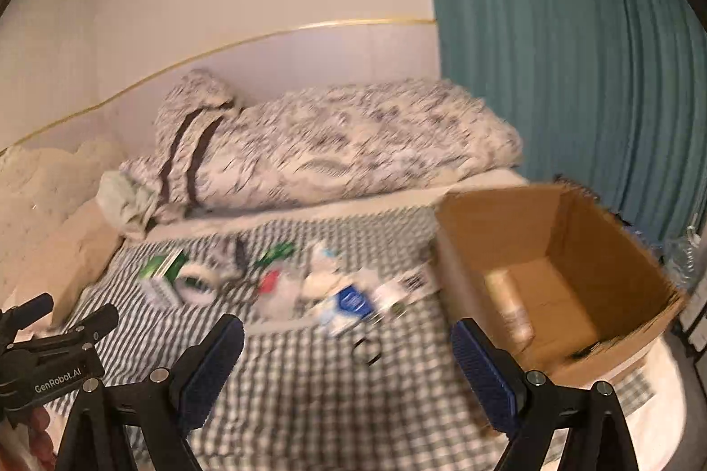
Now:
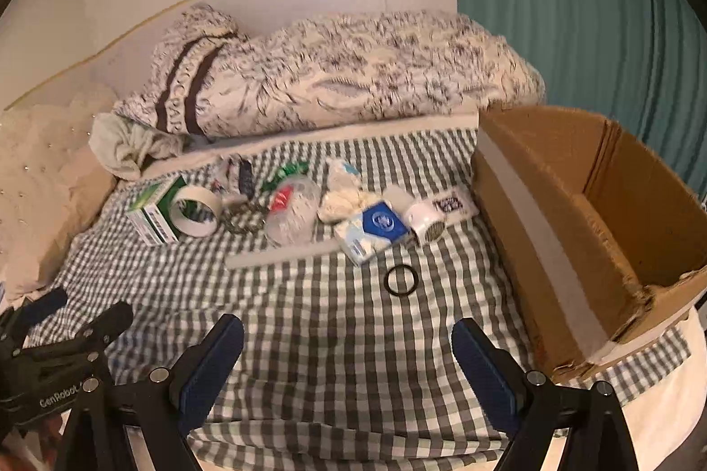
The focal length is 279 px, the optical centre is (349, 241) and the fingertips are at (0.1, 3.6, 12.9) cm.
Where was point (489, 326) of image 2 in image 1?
[440, 388]
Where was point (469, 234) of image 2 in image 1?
[429, 309]
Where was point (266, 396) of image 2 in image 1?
[254, 439]
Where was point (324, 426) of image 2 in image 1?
[303, 463]
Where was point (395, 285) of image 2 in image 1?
[361, 355]
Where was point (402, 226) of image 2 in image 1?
[368, 306]
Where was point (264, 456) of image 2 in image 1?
out of view
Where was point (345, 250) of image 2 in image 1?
[321, 326]
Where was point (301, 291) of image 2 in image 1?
[283, 358]
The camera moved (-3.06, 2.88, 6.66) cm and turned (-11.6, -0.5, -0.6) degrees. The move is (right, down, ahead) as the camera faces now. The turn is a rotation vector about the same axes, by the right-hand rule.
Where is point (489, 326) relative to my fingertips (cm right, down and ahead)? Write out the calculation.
Same point in image 1: (440, 388)
Lens distortion: too large to triangulate
Depth by eye ~ 23.8 cm
Right of the camera ~ 13.7 cm
Down from the camera ~ 8.3 cm
From the fingertips = (right, down, depth) - fingertips = (13.7, 8.3, 23.8) - (0.1, 3.6, 12.9) = (13.6, 4.7, 10.9) cm
Is that point where the fingertips would close? no
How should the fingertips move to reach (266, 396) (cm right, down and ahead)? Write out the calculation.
Same point in image 1: (254, 439)
Lens distortion: too large to triangulate
Depth by eye ~ 20.9 cm
Right of the camera ~ -7.2 cm
Down from the camera ~ 13.6 cm
From the fingertips = (right, down, depth) - fingertips = (-7.2, 13.6, 20.9) - (0.1, 3.6, 12.9) = (-7.3, 10.0, 8.0) cm
Is that point where the fingertips would close? no
